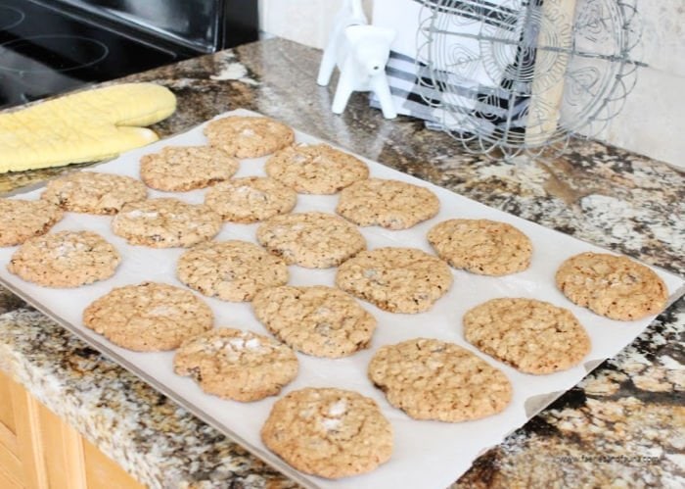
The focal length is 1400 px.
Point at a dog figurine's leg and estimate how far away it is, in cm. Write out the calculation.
Location: (344, 87)
Edge pixels: (337, 113), (351, 60)
Span in the image = sqrt((351 - 337)^2 + (113 - 60)^2) = 55 px
Real span: about 4.6 cm
Depth = focal length * real span / span in the image = 1400 * 4.6 / 55 = 117.1 cm
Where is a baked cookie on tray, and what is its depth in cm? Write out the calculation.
Location: (438, 381)
Edge pixels: (369, 365), (511, 398)
Span in the image = sqrt((511 - 369)^2 + (398 - 365)^2) = 146 px
Real span: about 8.6 cm
Depth = focal length * real span / span in the image = 1400 * 8.6 / 146 = 82.5 cm
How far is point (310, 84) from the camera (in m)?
1.254
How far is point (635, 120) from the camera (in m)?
1.117
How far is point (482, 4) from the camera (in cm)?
110.8
